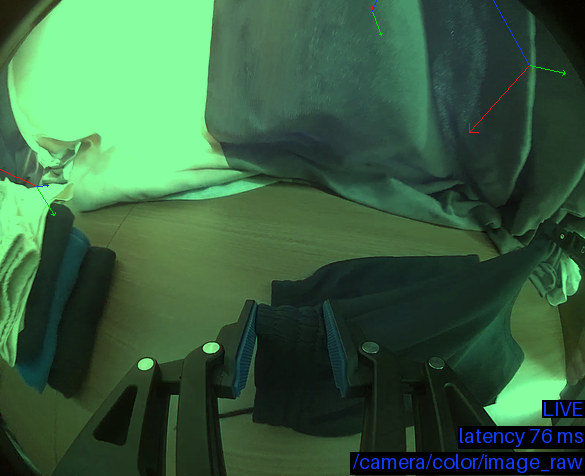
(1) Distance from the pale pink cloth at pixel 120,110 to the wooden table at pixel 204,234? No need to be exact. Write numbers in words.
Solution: Nine inches
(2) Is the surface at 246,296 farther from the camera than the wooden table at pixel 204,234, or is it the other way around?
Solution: The wooden table at pixel 204,234
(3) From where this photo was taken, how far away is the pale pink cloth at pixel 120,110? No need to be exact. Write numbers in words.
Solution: Eight inches
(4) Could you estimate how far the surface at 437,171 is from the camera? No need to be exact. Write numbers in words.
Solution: Eleven inches
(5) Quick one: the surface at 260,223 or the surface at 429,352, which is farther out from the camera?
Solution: The surface at 260,223
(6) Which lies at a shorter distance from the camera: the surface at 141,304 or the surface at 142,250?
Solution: The surface at 141,304
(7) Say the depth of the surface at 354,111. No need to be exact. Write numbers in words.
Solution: Seven inches
